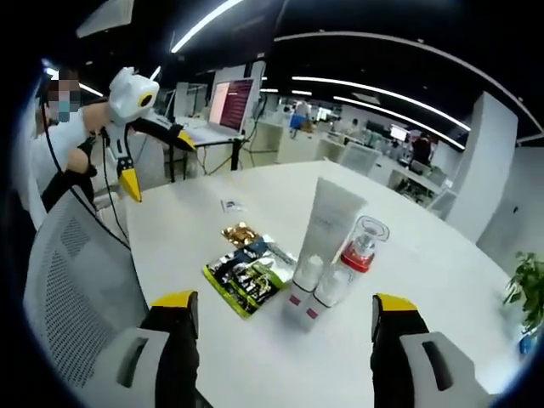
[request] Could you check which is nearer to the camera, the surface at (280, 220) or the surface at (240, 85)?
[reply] The surface at (280, 220)
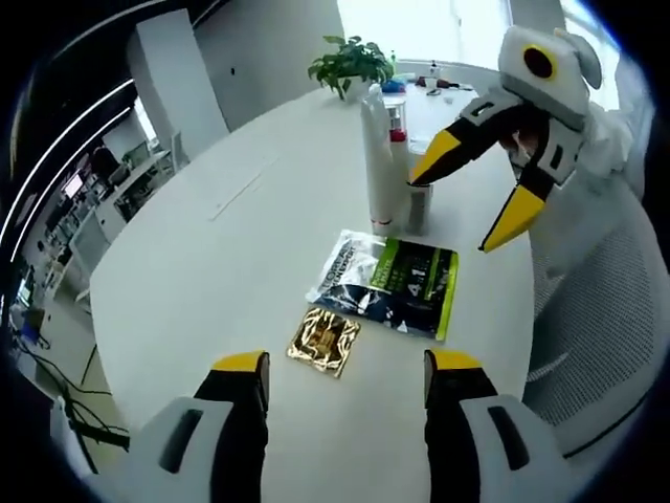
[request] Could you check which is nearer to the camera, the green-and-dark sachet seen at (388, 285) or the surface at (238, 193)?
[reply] The green-and-dark sachet seen at (388, 285)
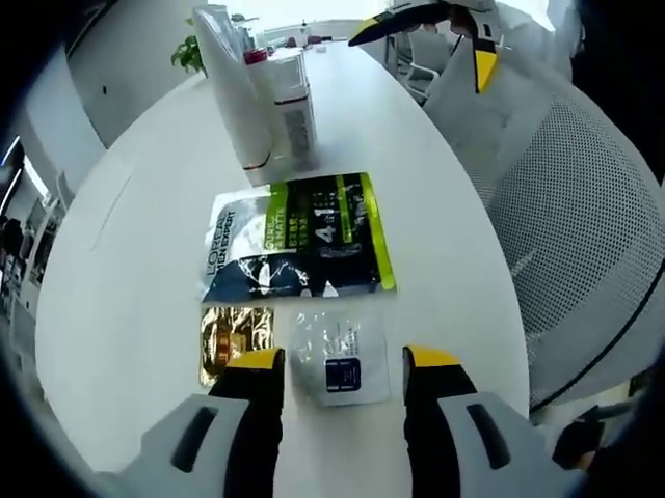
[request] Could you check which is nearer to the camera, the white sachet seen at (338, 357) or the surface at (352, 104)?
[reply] The white sachet seen at (338, 357)
